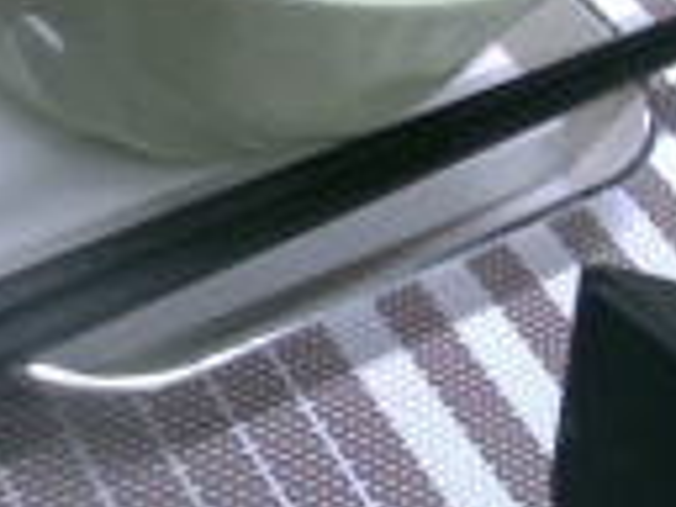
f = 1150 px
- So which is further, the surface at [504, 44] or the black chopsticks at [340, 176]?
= surface at [504, 44]
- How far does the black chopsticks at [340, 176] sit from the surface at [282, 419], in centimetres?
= 4.0
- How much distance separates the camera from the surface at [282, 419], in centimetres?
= 18.8
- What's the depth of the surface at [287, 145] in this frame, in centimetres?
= 18.5
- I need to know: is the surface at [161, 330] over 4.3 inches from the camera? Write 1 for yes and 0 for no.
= 1
